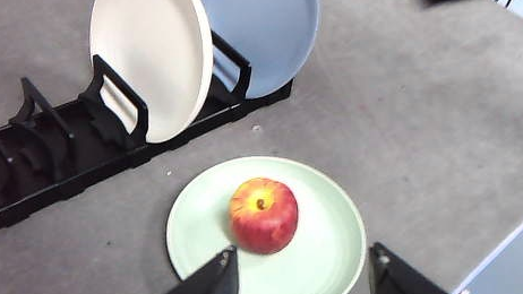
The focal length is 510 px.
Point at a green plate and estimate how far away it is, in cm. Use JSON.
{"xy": [320, 282], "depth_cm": 51.3}
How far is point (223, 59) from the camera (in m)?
0.68
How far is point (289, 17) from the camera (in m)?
0.63
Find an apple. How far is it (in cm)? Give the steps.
Position in the image: (265, 216)
Edges: (263, 178), (263, 253)
Apparent size = 253 − 178 = 75 px
True size ≈ 7.4 cm
Depth = focal length × true size ÷ apparent size = 510 × 7.4 ÷ 75 = 50.3 cm
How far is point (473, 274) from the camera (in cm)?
56.3
